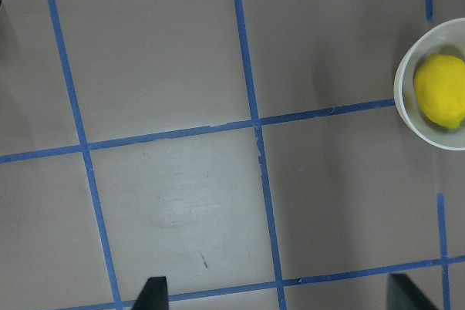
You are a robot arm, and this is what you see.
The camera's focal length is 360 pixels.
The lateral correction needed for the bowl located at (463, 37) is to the right.
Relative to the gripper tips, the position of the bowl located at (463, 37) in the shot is higher.
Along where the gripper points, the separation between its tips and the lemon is 27.6 cm.
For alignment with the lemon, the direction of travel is right.
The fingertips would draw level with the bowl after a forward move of 30.0 cm.
